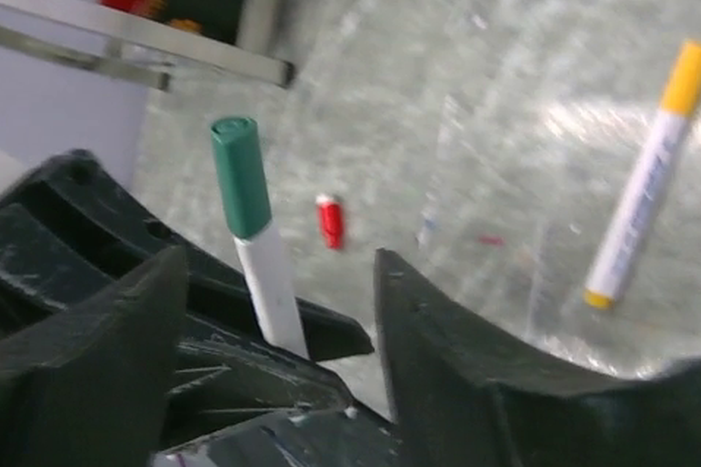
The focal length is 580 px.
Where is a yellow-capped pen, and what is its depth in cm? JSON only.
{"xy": [651, 174], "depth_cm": 25.0}
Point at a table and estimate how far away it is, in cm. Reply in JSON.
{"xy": [521, 21], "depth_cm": 31.9}
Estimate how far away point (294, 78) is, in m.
0.49
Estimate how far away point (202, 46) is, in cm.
44.6
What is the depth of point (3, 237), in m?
0.17
